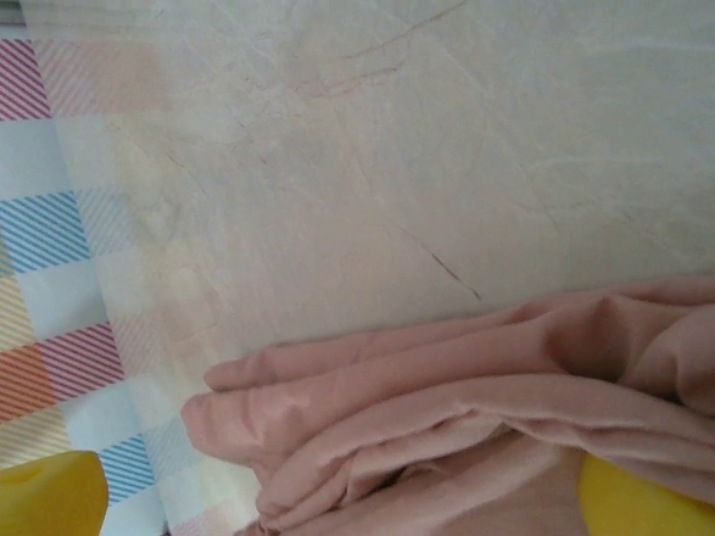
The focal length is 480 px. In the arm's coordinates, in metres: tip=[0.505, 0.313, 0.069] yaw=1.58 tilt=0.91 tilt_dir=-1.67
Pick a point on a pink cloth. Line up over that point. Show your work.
Pink cloth: pixel (413, 453)
Going straight down, the gripper lands at: (451, 411)
Offset right in the picture ≈ -0.010 m
Offset up in the picture ≈ -0.018 m
Picture right, in the arm's axes = (cos(yaw), sin(yaw)) = (cos(1.58), sin(1.58)) = (-0.009, 1.000)
Picture up, in the arm's axes = (-sin(yaw), cos(yaw)) = (-1.000, -0.009)
Move = offset right × picture right + offset up × picture up = -0.010 × (-0.009, 1.000) + (-0.018) × (-1.000, -0.009) = (0.018, -0.010) m
New position = tip + move = (0.505, 0.313) + (0.018, -0.010) = (0.523, 0.303) m
Length of the move = √(0.018² + (-0.010)²) = 0.021 m
Lined up to begin with (within 0.02 m)? 0.021 ≥ 0.02, so no
